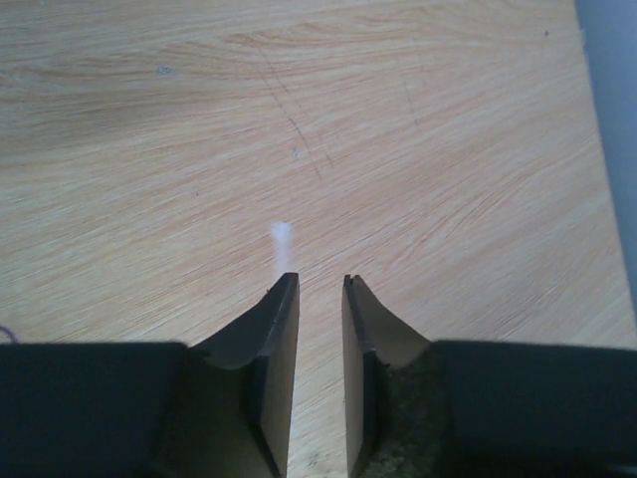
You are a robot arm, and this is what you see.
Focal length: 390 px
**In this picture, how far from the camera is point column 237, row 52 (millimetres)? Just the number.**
239

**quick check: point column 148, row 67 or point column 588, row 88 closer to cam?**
point column 148, row 67

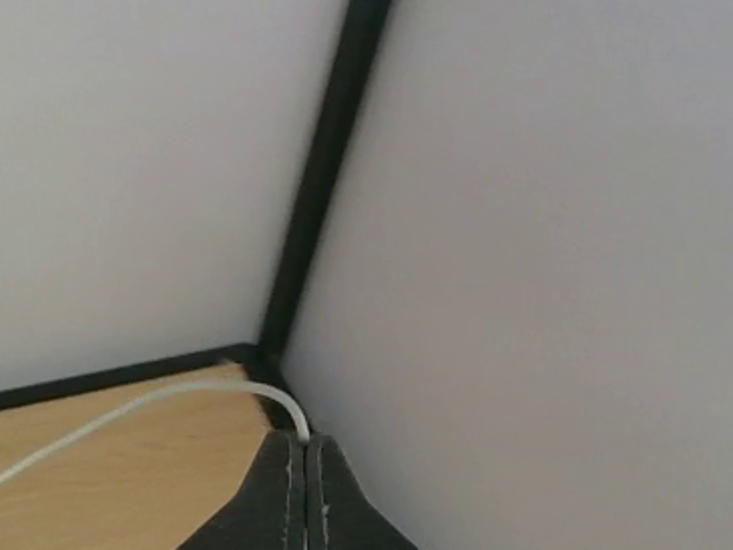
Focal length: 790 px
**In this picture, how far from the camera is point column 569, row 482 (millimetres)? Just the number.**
549

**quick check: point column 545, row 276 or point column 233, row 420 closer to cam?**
point column 545, row 276

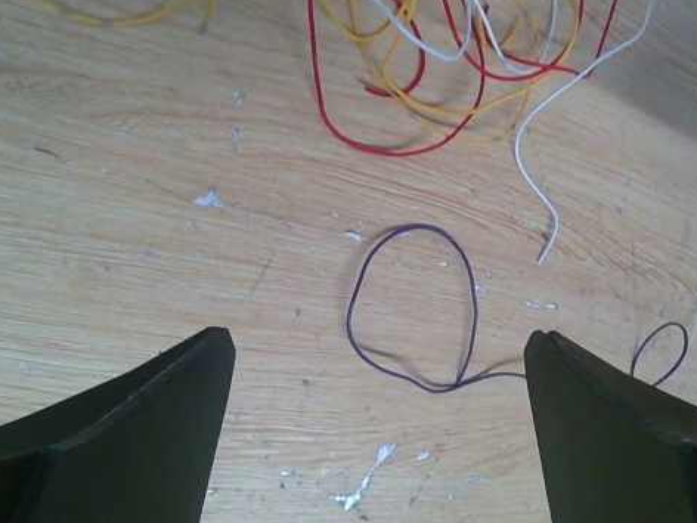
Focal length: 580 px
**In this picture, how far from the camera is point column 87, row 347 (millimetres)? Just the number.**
228

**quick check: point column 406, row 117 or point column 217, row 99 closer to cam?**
point column 217, row 99

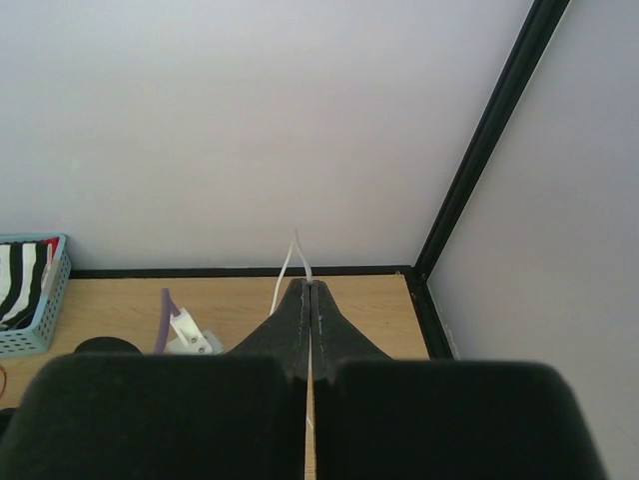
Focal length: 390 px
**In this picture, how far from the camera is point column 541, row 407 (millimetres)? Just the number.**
32

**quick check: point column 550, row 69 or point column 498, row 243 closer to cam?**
point column 550, row 69

